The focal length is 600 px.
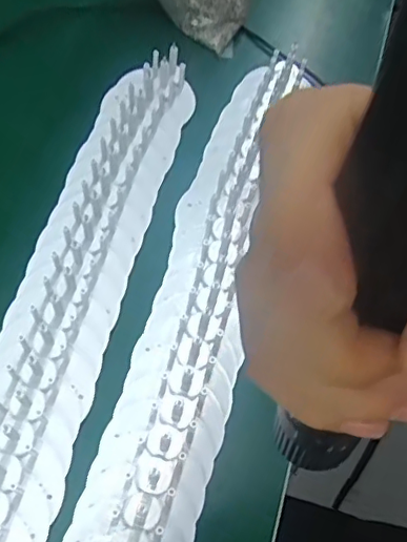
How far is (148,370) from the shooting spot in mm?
352

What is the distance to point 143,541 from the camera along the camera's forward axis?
0.291 metres

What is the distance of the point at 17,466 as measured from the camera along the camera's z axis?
0.302 metres

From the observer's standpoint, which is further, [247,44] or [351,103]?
[247,44]

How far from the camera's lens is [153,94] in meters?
0.472

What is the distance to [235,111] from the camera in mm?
480

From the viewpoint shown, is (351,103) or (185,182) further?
(185,182)

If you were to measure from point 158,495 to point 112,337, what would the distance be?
10.2cm

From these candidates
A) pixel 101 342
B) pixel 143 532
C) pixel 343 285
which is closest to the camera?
pixel 343 285

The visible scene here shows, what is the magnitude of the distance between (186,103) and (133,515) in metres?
0.324

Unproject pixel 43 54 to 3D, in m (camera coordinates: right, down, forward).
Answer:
(-0.129, -0.169, 0.511)

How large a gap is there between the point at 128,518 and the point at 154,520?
0.52 inches

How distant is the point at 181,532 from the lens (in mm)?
299

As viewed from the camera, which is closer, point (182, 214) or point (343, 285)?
point (343, 285)

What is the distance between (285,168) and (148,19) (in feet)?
1.554

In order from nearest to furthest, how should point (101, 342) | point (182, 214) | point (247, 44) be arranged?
point (101, 342) → point (182, 214) → point (247, 44)

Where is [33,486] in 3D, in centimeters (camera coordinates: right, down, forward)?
(-9.0, 11.4, 30.1)

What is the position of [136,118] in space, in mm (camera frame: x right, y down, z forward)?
(-49, -105, 450)

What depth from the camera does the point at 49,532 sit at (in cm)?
29.3

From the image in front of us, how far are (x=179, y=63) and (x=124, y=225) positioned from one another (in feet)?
0.504

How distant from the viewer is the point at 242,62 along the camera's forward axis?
0.546 m

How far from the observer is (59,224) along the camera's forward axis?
390 mm

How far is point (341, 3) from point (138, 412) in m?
0.502
